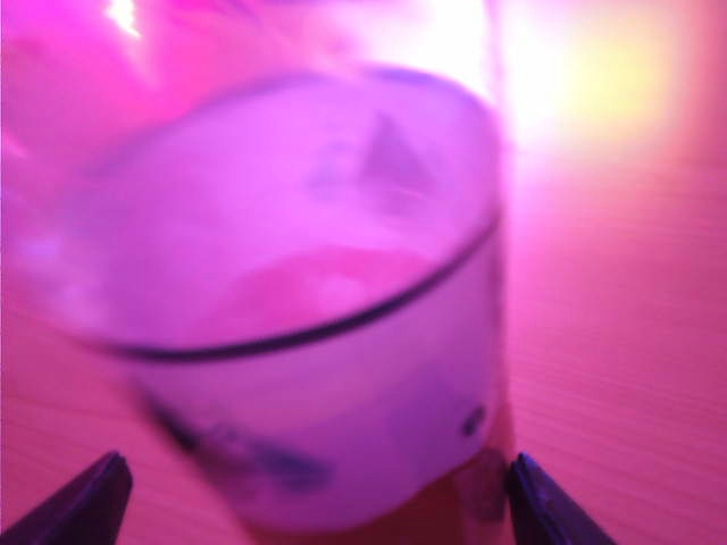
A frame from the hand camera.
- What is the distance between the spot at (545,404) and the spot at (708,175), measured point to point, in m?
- 0.167m
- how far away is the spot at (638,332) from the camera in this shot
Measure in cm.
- 19.8cm
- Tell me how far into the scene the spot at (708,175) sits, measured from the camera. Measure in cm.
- 26.4cm
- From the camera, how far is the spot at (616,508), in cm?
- 15.5cm
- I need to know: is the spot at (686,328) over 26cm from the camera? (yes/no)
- No
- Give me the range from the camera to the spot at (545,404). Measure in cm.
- 18.2cm
